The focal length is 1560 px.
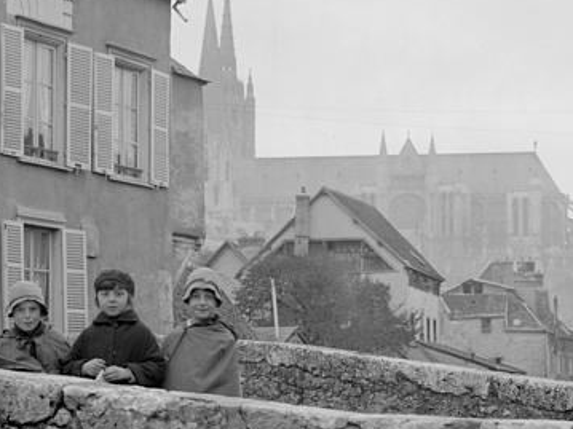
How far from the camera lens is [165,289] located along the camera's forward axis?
2040cm

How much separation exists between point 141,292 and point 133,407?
546 inches

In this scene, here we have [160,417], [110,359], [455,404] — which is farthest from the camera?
[455,404]

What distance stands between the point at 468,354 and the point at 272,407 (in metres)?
50.2

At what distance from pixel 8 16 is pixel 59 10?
3.26 ft

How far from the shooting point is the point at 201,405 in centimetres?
607

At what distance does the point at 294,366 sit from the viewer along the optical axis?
34.9 ft

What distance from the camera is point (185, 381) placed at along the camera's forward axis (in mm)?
8285

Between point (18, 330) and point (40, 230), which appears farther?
point (40, 230)

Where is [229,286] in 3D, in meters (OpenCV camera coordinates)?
(-2.16, 2.69, 58.67)

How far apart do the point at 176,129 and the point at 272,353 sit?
1207 cm

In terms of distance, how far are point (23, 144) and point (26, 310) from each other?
920 centimetres

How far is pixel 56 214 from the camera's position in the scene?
1786cm

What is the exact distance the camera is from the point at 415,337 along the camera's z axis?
195 feet

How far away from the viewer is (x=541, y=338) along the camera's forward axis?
217 ft

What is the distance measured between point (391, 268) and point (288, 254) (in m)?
4.17

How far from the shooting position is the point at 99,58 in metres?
18.7

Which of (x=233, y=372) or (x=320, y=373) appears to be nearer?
(x=233, y=372)

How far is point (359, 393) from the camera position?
10309 mm

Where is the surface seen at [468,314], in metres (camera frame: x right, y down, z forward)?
(7.75, 4.28, 67.02)

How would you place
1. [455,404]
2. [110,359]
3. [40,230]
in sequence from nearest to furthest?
[110,359] → [455,404] → [40,230]

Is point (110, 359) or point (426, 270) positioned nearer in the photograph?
point (110, 359)

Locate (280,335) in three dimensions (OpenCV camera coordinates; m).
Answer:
(-0.19, 3.62, 46.85)
